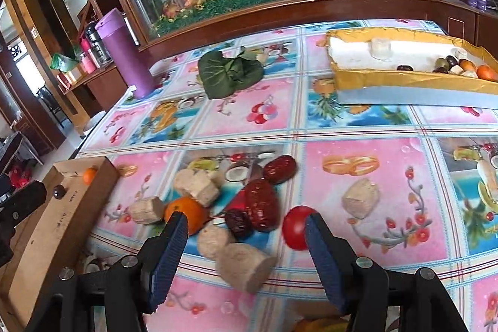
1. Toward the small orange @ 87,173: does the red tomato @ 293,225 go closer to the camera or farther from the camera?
farther
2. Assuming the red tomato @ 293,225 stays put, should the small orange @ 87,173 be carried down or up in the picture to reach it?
down
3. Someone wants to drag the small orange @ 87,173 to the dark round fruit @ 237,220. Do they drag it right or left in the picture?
right
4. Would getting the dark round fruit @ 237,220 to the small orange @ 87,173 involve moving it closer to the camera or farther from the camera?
farther
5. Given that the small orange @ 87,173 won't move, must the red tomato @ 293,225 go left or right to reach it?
left
